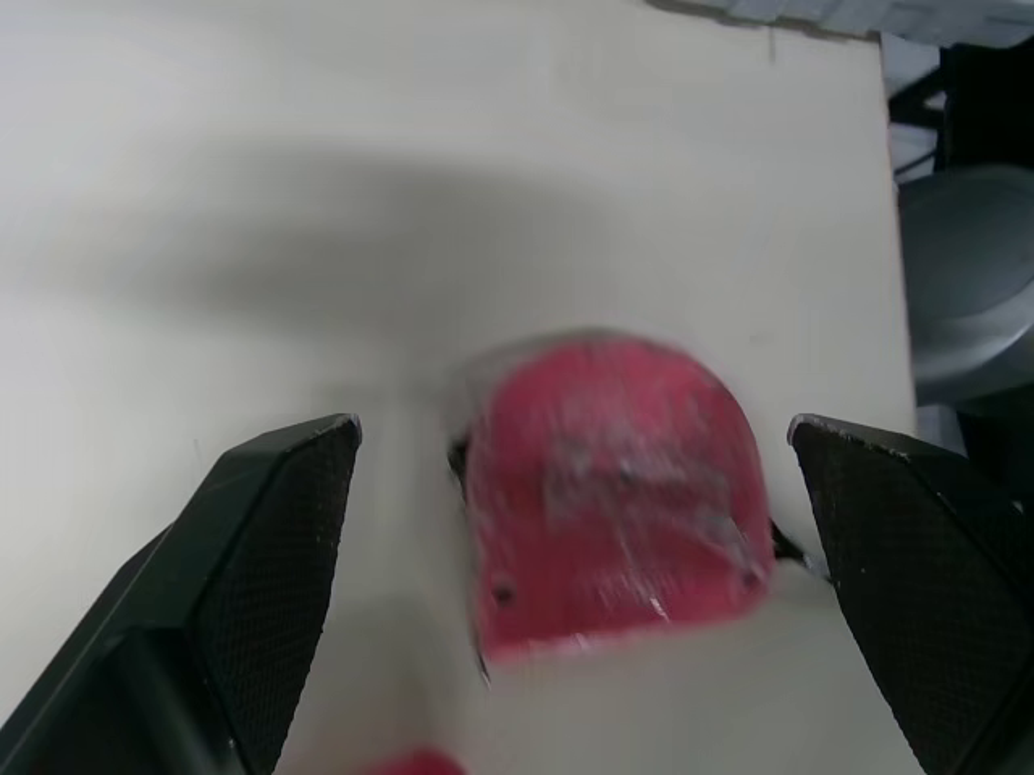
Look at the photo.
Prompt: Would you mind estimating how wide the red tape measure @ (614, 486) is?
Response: It measures about 5.2 centimetres.

